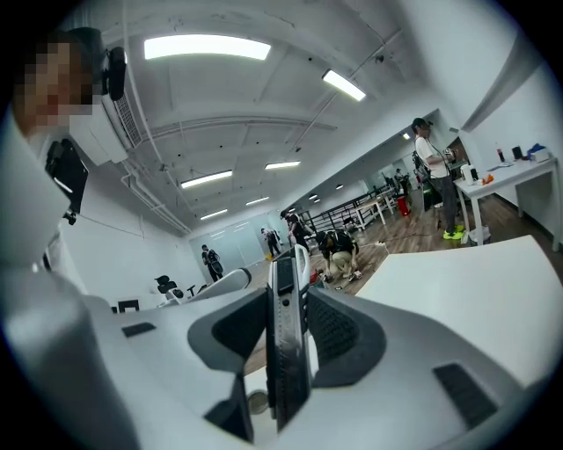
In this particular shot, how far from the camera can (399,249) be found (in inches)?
73.40

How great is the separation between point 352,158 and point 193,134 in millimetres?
4551

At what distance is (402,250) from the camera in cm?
178.8

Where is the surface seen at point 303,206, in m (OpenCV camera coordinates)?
(0.886, -0.808, 6.136)

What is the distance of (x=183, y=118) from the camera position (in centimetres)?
166.1

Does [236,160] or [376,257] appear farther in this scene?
[236,160]

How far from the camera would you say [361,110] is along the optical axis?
2.887m

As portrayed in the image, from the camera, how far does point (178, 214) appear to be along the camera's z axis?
5.045 metres

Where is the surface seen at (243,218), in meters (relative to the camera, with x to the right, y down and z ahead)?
(-1.810, -0.219, 5.733)

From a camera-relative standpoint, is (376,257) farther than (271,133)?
No

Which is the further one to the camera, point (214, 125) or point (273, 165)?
point (273, 165)

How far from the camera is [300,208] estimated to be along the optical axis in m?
6.154

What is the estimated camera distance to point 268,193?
598.5 cm

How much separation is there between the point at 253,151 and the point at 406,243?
15.108ft

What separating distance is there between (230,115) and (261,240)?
463.6cm

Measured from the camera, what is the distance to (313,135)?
13.450 ft

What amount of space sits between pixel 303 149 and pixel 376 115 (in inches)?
111.84
